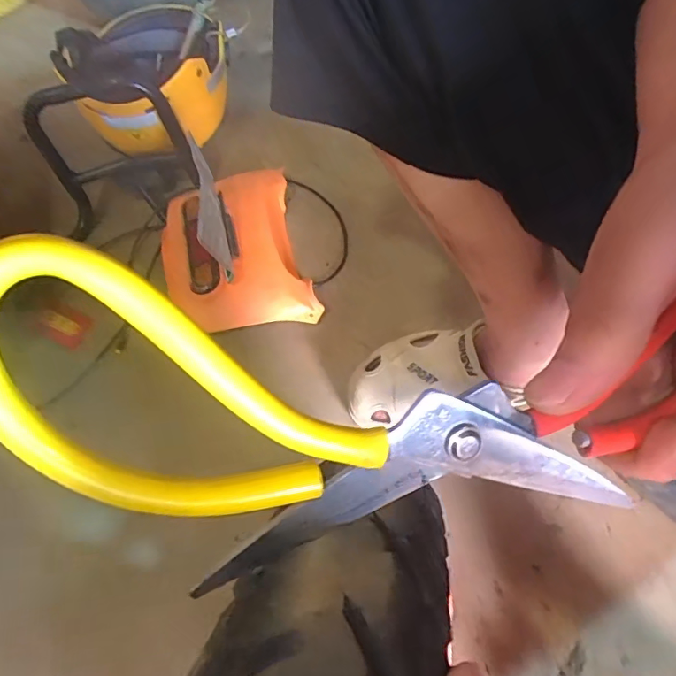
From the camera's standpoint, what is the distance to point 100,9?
835 millimetres

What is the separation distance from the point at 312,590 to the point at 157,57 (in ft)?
2.55

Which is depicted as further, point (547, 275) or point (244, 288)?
point (244, 288)

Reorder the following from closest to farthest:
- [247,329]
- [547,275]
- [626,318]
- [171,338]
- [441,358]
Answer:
[171,338]
[626,318]
[547,275]
[441,358]
[247,329]

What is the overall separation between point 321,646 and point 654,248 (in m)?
0.14

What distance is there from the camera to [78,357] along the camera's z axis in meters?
0.60

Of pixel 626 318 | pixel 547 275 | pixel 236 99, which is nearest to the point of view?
pixel 626 318

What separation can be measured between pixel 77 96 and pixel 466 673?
0.63 m

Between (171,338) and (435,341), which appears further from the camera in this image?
(435,341)

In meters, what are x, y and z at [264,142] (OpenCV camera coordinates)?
(-0.112, -0.297, 0.752)

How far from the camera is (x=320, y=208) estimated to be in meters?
0.69

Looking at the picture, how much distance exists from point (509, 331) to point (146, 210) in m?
0.51

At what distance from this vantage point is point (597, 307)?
157 mm

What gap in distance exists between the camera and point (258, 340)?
1.927 feet

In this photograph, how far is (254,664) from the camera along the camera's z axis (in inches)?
4.47

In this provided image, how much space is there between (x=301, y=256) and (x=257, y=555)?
1.778 feet

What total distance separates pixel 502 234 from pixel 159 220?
19.54 inches

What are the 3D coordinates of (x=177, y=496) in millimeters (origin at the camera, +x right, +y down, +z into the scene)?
(-41, 41, 128)

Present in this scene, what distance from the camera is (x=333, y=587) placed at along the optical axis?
12.8cm

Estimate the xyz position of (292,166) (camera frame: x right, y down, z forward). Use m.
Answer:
(-0.067, -0.252, 0.731)

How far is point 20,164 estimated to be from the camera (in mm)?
747

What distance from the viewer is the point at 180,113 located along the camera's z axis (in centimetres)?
60.7

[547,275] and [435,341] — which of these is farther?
[435,341]
